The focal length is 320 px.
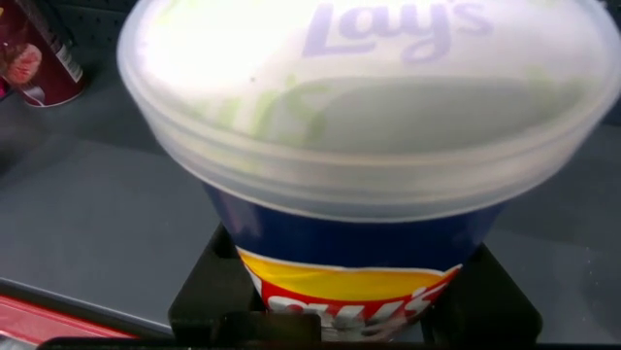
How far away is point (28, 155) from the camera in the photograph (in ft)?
0.978

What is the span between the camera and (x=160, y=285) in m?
0.226

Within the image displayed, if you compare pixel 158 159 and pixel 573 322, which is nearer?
pixel 573 322

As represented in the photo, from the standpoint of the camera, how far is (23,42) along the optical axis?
0.290 metres

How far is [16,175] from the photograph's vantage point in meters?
0.283

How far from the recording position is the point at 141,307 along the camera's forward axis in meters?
0.216

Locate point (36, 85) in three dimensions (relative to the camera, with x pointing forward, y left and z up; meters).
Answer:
(0.317, 0.274, 0.092)

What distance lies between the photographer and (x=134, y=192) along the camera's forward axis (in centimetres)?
27.6

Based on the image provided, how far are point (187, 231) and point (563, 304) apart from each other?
0.911ft

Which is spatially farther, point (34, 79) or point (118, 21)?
point (118, 21)

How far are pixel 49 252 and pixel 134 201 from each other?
6.6 centimetres

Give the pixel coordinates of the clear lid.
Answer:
[369, 87]

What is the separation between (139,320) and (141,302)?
0.011 m

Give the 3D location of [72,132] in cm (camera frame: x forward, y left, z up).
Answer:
(31.9, 23.9, 4.4)

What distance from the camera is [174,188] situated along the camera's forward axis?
0.921ft

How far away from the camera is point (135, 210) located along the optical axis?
265 mm

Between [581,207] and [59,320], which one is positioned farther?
[581,207]

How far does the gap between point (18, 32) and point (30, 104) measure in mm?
83
